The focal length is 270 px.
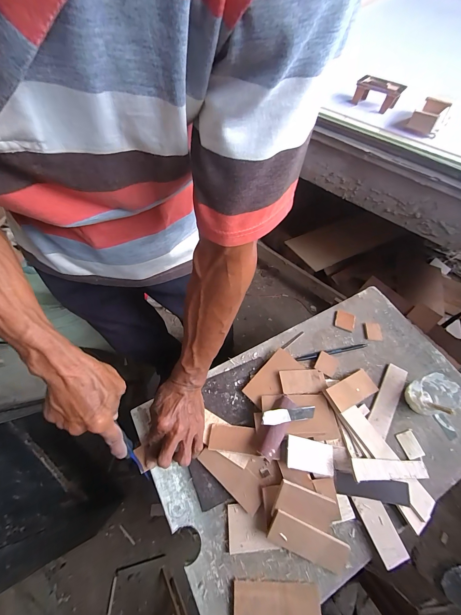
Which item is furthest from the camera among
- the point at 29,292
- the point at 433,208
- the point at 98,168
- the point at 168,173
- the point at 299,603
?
the point at 433,208

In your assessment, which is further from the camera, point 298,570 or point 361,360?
point 361,360

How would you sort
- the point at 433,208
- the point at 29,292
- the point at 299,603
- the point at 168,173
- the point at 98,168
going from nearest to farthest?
1. the point at 98,168
2. the point at 168,173
3. the point at 29,292
4. the point at 299,603
5. the point at 433,208

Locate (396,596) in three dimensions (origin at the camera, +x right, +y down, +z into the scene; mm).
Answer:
(353, 615, 570)

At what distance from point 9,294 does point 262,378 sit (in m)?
0.38

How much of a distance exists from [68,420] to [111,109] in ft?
1.02

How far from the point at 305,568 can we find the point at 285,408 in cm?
20.4

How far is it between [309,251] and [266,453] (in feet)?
3.18

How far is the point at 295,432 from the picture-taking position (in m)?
0.42

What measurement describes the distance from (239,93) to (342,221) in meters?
1.07

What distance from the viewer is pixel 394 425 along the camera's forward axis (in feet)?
1.53

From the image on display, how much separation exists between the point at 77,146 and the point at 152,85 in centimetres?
7.0

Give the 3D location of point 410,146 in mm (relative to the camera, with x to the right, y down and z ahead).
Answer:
(428, -381, 634)

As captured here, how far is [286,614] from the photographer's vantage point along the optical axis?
1.102ft

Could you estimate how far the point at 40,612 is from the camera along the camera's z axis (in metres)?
0.67

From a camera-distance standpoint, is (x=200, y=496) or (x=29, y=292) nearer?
(x=29, y=292)

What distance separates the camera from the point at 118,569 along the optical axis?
0.75 metres

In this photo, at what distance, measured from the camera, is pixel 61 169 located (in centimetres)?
20.1

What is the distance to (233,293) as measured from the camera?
0.30m

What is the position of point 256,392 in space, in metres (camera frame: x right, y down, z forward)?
(0.045, 0.148, 0.468)

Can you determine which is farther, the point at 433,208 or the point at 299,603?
the point at 433,208

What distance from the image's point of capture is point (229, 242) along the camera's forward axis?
25.4 cm

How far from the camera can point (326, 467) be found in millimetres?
406
